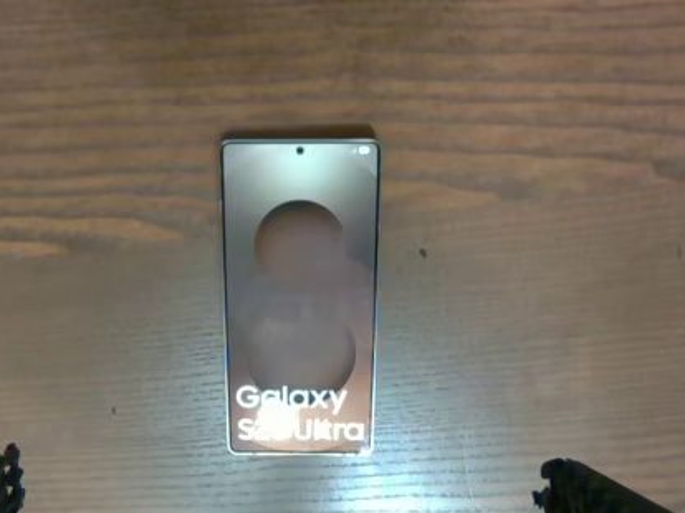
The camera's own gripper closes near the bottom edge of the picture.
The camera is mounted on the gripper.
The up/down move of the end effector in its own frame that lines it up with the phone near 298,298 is 5 cm down.
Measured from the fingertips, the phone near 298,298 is 18 cm away.
